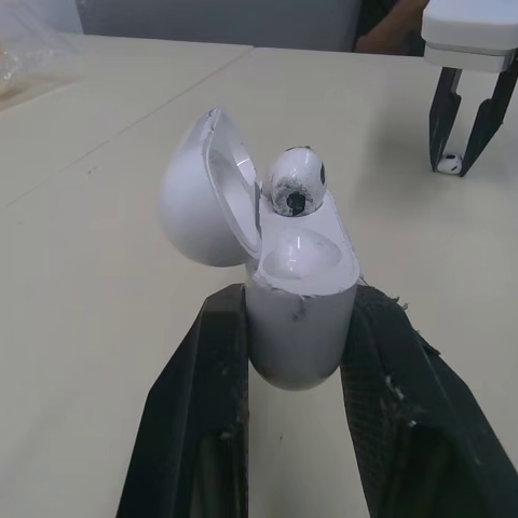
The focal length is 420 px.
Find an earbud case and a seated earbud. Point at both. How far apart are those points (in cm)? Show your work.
Earbud case: at (284, 269), depth: about 7.3 cm
Seated earbud: at (296, 181), depth: about 8.1 cm
Offset in the image plane: about 1.7 cm
Depth offset = 8.1 - 7.3 = 0.8 cm
Total distance = sqrt(offset in the image plane^2 + depth offset^2) = sqrt(1.7^2 + 0.8^2) = 1.9 cm
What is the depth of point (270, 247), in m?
0.076
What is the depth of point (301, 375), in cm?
7.9
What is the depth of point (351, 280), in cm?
7.2
